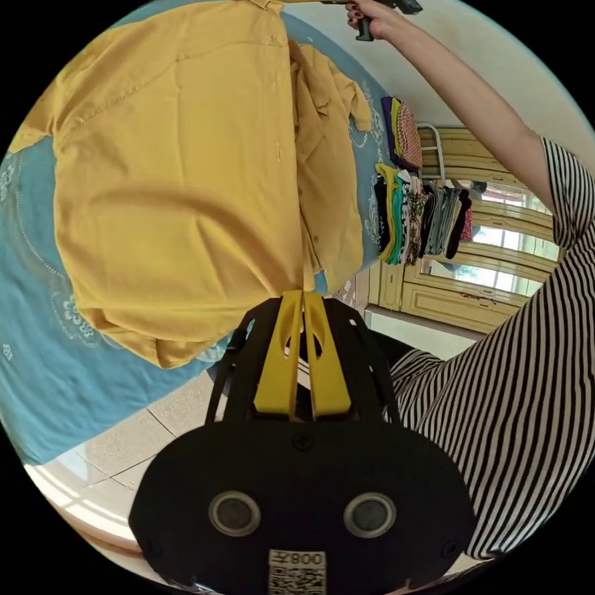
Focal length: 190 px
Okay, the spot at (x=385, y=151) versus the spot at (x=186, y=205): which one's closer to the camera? the spot at (x=186, y=205)
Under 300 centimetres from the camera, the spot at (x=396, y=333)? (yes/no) yes
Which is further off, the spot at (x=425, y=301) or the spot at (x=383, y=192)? the spot at (x=425, y=301)
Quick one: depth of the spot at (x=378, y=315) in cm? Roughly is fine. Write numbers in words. one hundred sixty-eight centimetres
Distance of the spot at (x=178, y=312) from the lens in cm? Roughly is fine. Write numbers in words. nineteen centimetres
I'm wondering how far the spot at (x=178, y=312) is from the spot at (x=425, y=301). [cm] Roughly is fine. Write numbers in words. one hundred seventy-seven centimetres
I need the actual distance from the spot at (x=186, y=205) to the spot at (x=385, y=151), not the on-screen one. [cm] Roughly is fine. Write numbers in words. seventy-six centimetres
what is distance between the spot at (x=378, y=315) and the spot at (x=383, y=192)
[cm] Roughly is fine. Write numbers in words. one hundred thirty-seven centimetres
